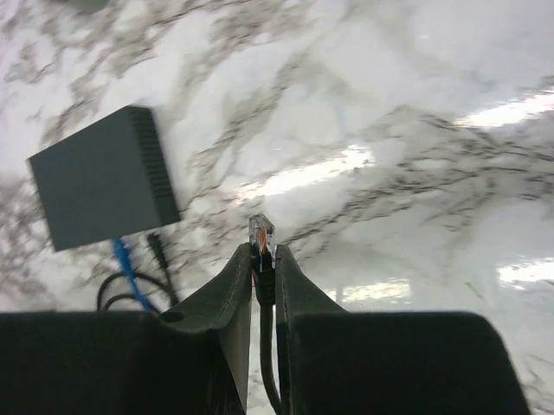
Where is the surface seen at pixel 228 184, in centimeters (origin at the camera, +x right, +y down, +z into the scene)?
(-3.9, -1.9, 26.3)

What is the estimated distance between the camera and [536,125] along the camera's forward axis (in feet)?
0.567

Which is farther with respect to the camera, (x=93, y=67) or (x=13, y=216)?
(x=13, y=216)

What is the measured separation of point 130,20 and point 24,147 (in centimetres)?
21.0

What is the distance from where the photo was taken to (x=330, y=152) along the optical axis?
224mm

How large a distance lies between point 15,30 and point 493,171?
18.17 inches

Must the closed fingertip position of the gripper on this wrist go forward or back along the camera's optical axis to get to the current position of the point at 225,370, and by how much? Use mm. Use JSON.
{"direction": "back", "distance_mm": 78}

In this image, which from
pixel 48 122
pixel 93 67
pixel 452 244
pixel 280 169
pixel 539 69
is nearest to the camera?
pixel 539 69

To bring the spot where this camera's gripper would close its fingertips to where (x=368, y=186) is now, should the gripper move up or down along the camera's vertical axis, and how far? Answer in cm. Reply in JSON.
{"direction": "up", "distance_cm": 3.4}

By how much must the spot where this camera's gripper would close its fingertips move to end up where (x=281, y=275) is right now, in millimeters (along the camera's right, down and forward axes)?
(7, 1, -42)

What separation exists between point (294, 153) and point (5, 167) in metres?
0.380

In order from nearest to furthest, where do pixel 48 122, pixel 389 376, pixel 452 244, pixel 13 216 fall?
1. pixel 389 376
2. pixel 452 244
3. pixel 48 122
4. pixel 13 216

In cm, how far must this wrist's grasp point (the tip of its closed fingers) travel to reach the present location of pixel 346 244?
9.5

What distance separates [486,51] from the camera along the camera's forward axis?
177mm

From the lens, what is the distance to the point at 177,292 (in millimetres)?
308

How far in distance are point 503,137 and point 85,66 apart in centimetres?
34.4

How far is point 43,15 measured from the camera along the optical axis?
1.082 feet

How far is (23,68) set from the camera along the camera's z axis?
35.8 cm

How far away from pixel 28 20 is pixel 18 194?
0.631ft

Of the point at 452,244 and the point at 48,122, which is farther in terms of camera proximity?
the point at 48,122

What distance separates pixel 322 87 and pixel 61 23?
0.904 feet

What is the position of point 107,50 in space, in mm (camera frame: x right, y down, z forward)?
(-152, -141, 298)

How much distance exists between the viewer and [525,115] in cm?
17.4

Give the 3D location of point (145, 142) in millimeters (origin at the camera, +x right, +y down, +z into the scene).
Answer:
(-107, -54, 272)

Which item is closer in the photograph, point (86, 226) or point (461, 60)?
point (461, 60)

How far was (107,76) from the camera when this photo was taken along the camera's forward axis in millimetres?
303

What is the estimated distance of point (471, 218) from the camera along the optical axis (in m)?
0.193
